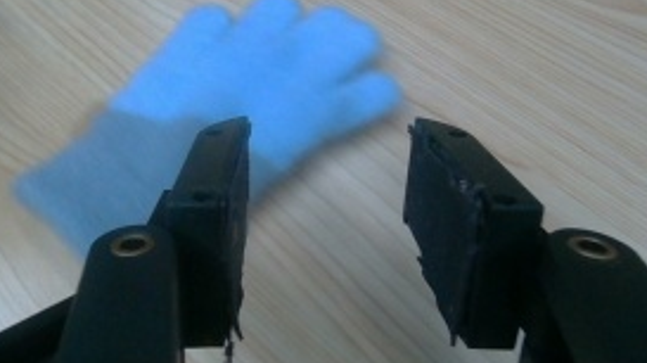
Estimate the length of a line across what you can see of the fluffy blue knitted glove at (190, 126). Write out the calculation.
Physical span ≈ 12.7 cm
Opposite edges: (48, 220), (355, 19)
Span in pixels = √((355 − 48)² + (220 − 19)²) = 367 px
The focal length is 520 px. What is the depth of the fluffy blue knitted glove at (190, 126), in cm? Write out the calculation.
Distance = focal length × physical span / span in pixels = 520 × 12.7 / 367 = 18.0 cm
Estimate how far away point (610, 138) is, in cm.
17.9
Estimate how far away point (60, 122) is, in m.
0.192
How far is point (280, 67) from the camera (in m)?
0.185
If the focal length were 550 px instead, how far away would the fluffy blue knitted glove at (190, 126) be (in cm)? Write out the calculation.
Distance = focal length × physical span / span in pixels = 550 × 12.7 / 367 = 19.0 cm
